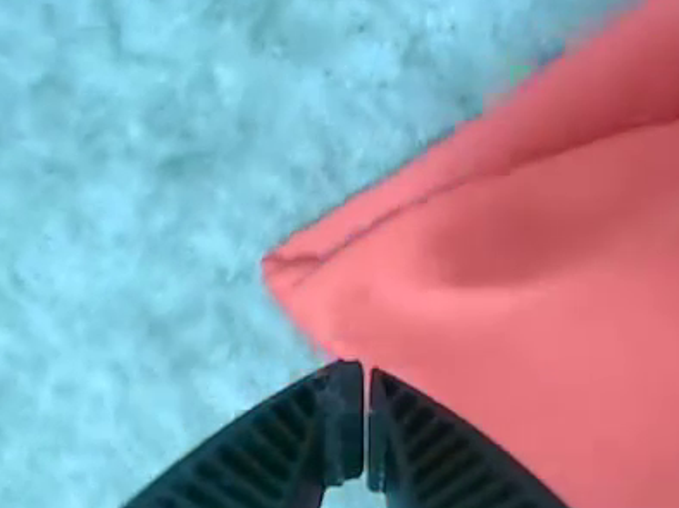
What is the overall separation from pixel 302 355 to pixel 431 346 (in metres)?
0.030

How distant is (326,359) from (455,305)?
34 millimetres

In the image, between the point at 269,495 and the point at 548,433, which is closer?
the point at 269,495

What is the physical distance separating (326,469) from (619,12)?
0.091m

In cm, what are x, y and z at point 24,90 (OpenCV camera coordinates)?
(-5.8, -3.0, 15.1)

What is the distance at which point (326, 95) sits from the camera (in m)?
0.144

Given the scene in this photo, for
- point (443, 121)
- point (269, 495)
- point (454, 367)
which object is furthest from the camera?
point (454, 367)

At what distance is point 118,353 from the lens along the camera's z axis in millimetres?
178

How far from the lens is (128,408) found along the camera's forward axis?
18.5 cm

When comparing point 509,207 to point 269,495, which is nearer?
point 269,495

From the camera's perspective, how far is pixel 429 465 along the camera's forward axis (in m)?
0.105

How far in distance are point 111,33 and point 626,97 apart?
93mm

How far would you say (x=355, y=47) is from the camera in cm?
13.9

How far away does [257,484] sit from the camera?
0.101 m

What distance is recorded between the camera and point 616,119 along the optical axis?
0.140 meters

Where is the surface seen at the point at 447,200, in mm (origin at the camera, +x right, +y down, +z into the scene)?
(21, -10, 149)

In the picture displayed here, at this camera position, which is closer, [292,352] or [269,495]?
[269,495]

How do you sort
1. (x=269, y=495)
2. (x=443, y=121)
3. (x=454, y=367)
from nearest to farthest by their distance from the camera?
(x=269, y=495) → (x=443, y=121) → (x=454, y=367)

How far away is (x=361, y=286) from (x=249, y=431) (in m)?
0.053

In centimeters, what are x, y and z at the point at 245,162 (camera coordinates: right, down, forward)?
(-1.8, -1.8, 15.3)

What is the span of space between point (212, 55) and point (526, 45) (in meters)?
0.056

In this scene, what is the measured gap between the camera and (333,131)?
147 mm

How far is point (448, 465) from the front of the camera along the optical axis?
104 mm
